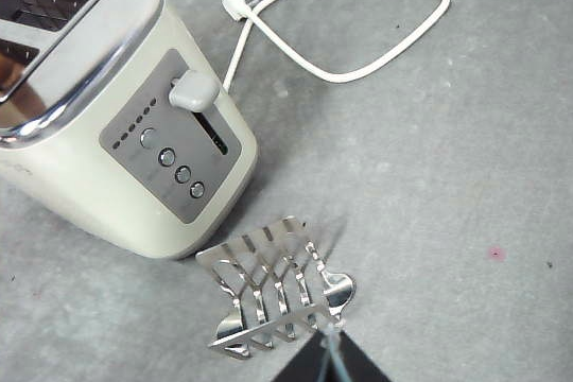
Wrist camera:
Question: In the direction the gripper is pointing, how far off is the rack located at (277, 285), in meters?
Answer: about 0.236 meters

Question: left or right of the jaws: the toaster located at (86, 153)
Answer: left

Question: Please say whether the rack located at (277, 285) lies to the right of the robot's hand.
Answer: nope

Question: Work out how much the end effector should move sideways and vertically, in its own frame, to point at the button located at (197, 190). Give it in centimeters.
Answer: 11.0 centimeters left / 2.2 centimeters down

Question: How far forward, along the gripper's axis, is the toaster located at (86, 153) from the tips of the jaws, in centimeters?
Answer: about 18.0 centimeters

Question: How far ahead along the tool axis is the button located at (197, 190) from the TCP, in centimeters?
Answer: about 25.2 centimeters

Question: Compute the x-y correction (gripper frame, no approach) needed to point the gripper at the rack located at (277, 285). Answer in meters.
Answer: 0.049 meters left / 0.098 meters down

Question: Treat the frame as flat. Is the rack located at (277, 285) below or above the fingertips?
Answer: above

